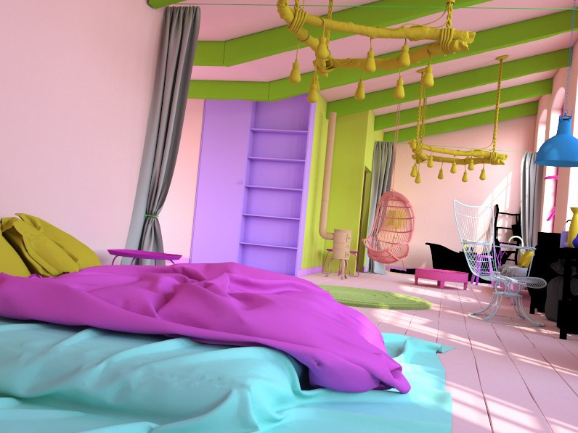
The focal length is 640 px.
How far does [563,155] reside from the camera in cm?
661

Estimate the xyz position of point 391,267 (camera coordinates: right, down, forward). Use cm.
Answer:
(241, 120, 1530)

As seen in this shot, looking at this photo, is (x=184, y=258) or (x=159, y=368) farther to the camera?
(x=184, y=258)

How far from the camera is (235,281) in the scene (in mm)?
3393

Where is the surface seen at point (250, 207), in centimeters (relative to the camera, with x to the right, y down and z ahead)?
(-65, -15, 1075)

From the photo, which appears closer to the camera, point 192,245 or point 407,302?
point 407,302

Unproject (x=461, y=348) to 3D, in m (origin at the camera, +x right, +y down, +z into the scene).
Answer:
(1.25, 0.96, 4.72)

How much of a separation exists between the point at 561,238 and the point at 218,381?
565 centimetres

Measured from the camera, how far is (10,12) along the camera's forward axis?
4.01m

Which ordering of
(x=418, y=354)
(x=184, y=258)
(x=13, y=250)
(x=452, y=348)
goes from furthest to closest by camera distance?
(x=184, y=258)
(x=452, y=348)
(x=418, y=354)
(x=13, y=250)

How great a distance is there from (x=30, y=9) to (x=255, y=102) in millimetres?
6688

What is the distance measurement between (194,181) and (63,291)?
317 inches

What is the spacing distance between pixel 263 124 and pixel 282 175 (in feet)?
3.04

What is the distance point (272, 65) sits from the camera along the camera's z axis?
8.94m

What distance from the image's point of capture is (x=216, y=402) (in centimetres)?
225

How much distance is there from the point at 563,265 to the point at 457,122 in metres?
8.13

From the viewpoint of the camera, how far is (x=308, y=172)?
1053 centimetres

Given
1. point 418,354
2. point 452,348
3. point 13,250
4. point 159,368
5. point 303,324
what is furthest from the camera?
point 452,348

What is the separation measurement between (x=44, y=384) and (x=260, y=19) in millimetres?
5679

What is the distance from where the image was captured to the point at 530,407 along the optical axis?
10.3ft

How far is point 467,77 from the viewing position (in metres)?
11.0

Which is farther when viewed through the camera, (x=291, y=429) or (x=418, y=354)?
(x=418, y=354)

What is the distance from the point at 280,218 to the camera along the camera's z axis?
10616mm
